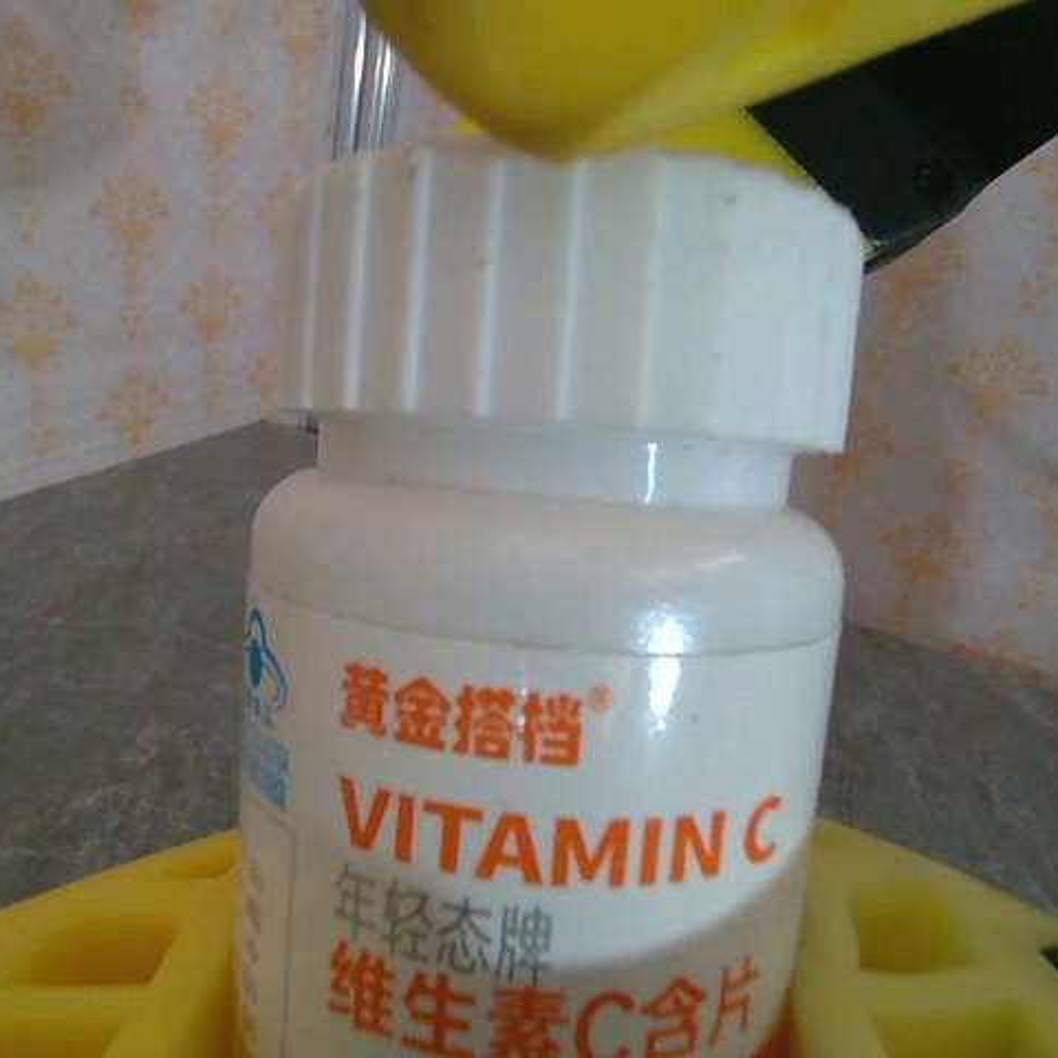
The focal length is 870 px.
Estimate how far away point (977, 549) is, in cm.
58.1
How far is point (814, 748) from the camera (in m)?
0.057
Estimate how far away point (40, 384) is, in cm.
50.4
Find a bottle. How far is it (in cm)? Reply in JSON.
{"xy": [541, 728], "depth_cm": 4.7}
